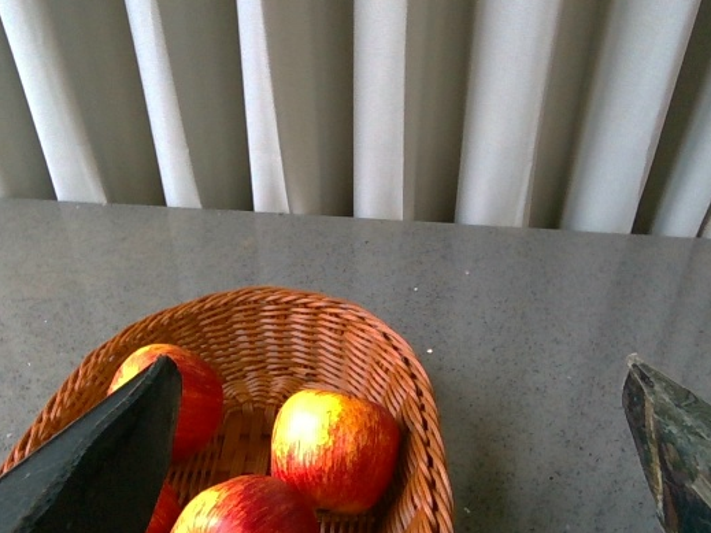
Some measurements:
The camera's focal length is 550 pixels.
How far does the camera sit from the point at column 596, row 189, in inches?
25.6 in

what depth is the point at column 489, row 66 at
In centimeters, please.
58.7 cm

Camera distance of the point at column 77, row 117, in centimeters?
65.4 cm

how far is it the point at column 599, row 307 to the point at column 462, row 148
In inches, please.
10.0 in

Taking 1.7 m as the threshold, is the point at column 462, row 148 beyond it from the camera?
No

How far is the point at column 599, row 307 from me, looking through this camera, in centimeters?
53.8 cm

